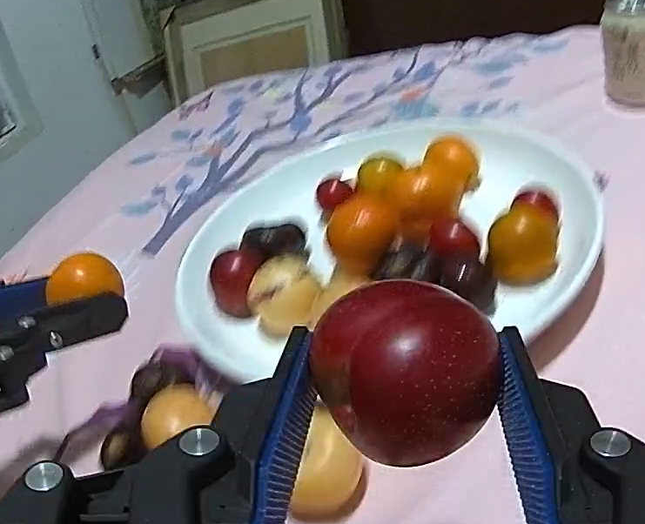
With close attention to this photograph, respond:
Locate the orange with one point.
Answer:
[83,279]

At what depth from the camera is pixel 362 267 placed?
0.990ft

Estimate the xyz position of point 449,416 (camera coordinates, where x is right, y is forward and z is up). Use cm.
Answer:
(2.4, 9.9, -3.0)

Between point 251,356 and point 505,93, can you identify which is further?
point 505,93

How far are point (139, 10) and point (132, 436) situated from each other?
1.678 meters

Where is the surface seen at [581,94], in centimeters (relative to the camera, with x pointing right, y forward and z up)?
(23.7, 43.6, 15.3)

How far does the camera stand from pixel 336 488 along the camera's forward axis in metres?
0.201

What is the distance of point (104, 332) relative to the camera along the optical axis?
0.214 meters

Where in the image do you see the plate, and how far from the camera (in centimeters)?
(579, 214), 27.5 centimeters

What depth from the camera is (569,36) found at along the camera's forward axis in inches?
21.56

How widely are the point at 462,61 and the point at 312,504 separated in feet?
1.702

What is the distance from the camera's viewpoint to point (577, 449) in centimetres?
7.3

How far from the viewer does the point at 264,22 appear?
1420 mm

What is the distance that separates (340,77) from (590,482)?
2.078 ft

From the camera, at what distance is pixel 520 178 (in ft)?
1.107

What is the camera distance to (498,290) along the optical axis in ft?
0.901

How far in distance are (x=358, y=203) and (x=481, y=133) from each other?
0.126m

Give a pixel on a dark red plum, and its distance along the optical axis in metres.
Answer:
(405, 371), 0.099 metres

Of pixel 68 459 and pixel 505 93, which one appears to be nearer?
pixel 68 459

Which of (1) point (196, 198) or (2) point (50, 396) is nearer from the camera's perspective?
(2) point (50, 396)
